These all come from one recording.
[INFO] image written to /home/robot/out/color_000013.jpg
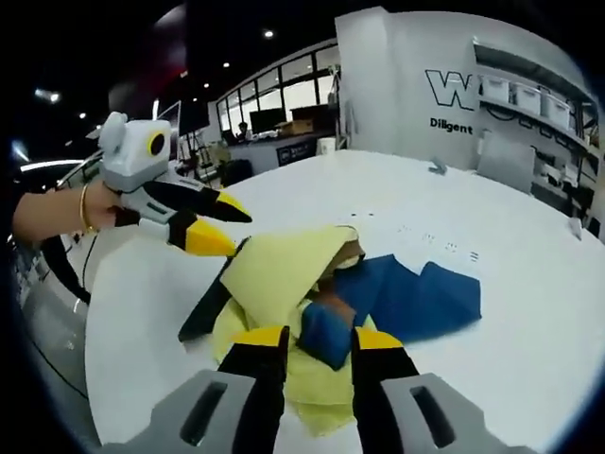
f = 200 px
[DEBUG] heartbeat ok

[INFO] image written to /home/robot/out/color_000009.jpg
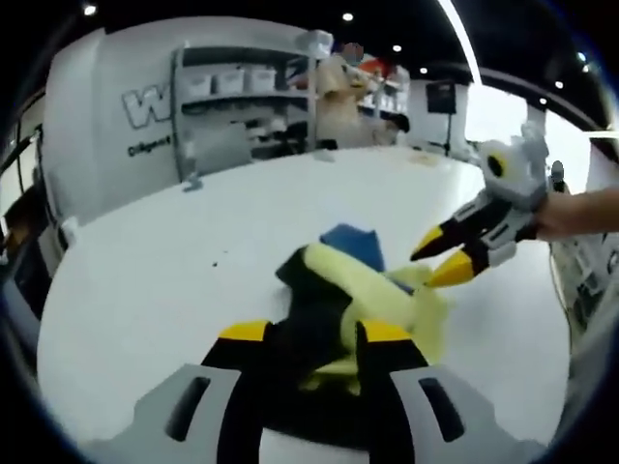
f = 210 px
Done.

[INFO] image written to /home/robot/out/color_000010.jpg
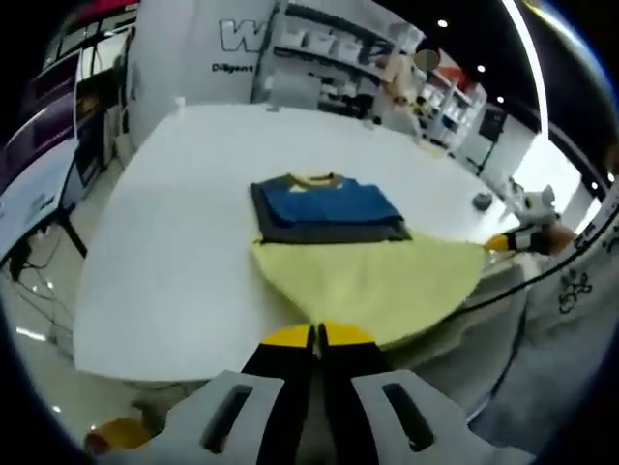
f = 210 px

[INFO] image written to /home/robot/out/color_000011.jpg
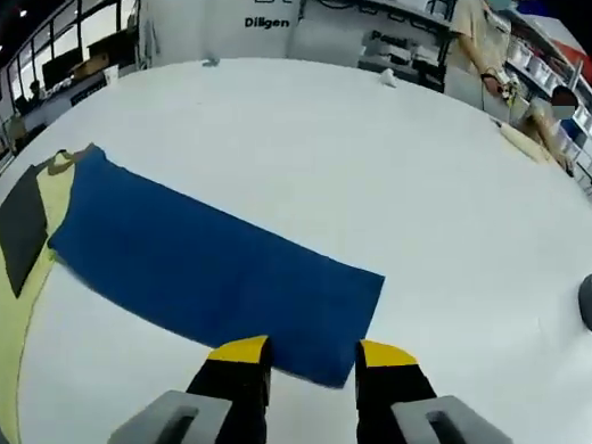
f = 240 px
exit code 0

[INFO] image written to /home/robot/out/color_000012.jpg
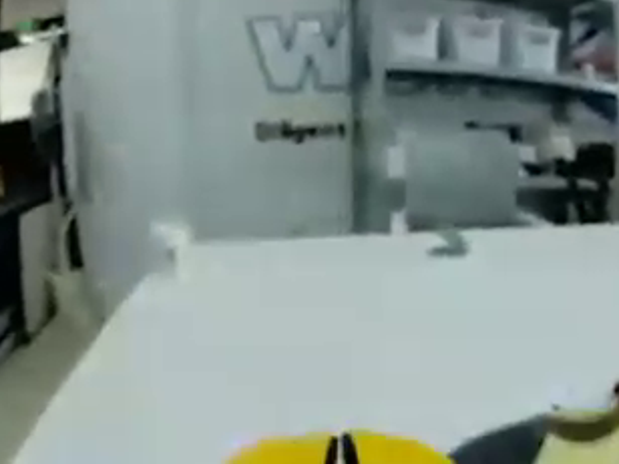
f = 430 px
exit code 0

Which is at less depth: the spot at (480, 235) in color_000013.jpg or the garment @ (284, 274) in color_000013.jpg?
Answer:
garment @ (284, 274) in color_000013.jpg
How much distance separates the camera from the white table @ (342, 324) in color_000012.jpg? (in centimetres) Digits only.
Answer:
52.4
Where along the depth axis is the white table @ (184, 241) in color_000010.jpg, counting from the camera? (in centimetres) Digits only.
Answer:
16.5
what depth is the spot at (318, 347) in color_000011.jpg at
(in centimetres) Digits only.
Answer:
13.9
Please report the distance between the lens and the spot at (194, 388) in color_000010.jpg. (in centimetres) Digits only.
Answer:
10.0
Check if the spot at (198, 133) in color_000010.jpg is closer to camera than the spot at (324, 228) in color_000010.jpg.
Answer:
No.
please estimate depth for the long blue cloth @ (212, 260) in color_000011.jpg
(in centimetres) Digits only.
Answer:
17.9
